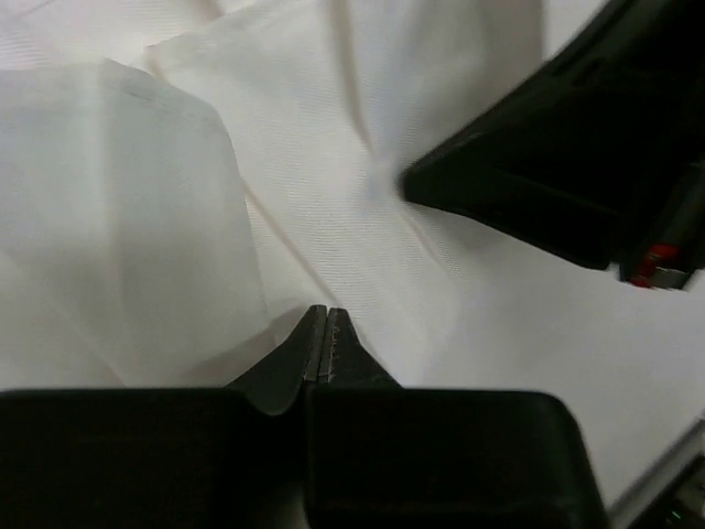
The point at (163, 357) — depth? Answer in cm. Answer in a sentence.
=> The camera is 17.1 cm from the point at (163, 357).
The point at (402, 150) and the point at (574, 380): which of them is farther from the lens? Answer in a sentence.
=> The point at (574, 380), it's more distant.
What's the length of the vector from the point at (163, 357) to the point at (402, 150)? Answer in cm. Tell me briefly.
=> 14.2 cm
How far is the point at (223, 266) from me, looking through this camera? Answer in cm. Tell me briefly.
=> 17.8 cm from the camera.
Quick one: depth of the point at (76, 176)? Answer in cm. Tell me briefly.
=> Roughly 14.8 cm.
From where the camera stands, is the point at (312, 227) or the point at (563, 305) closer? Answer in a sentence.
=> I'd say the point at (312, 227).
